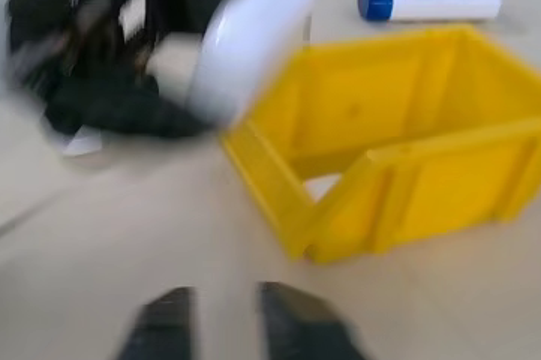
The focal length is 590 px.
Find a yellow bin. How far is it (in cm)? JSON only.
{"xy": [441, 162], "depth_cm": 28.4}
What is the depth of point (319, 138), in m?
0.373
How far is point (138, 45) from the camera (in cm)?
27.5
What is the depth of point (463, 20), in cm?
55.1
